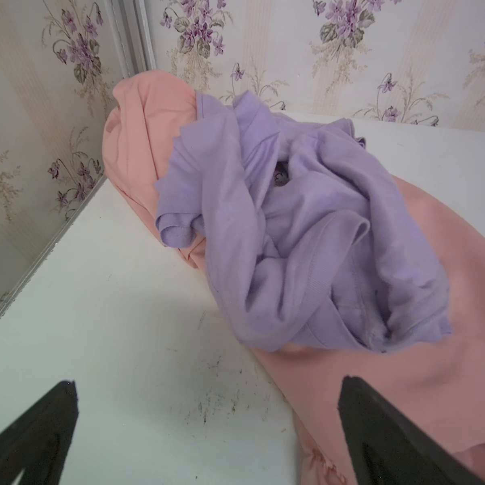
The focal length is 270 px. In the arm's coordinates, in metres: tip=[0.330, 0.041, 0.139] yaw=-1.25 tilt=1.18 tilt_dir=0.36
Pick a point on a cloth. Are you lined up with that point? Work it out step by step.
Cloth: pixel (471, 386)
Spot straight below the gripper: (224, 444)
Offset right in the picture ~ 0.150 m
Offset up in the picture ~ 0.020 m
Picture right, in the arm's axes = (cos(yaw), sin(yaw)) = (cos(-1.25), sin(-1.25)) = (0.315, -0.949)
Picture up, in the arm's axes = (-sin(yaw), cos(yaw)) = (0.949, 0.315)
Move = offset right * picture right + offset up * picture up = 0.150 * (0.315, -0.949) + 0.020 * (0.949, 0.315) = (0.066, -0.136) m
Goal = tip + move = (0.330, 0.041) + (0.066, -0.136) = (0.396, -0.095) m
Length of the move = sqrt(0.066**2 + (-0.136)**2) = 0.151 m
Lined up (within 0.02 m)? 0.151 >= 0.02, so no
